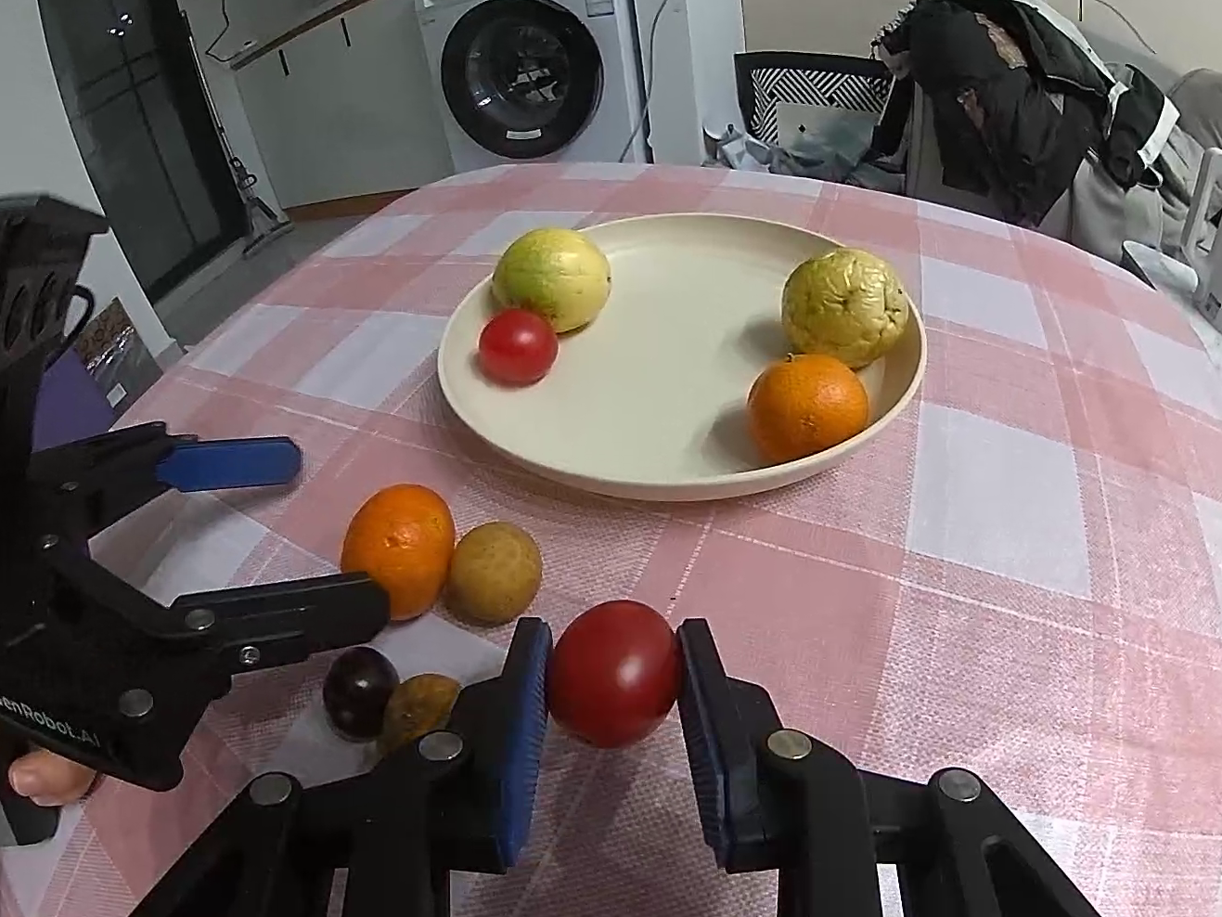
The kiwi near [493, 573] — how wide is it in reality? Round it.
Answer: My estimate is 3 centimeters.
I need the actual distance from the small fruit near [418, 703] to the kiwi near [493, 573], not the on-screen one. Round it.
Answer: About 4 centimeters apart.
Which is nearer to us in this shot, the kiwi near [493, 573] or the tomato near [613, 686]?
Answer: Looks like the tomato.
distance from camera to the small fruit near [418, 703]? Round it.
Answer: The camera is 13 centimeters from the small fruit near [418, 703].
